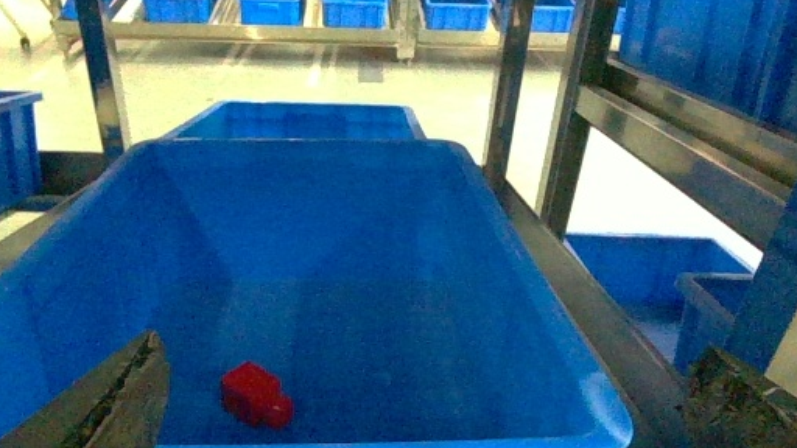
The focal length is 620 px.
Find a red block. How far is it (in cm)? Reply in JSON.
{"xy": [256, 392], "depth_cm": 47.7}
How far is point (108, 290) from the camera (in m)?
0.49
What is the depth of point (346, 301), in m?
0.66
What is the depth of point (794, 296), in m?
0.32
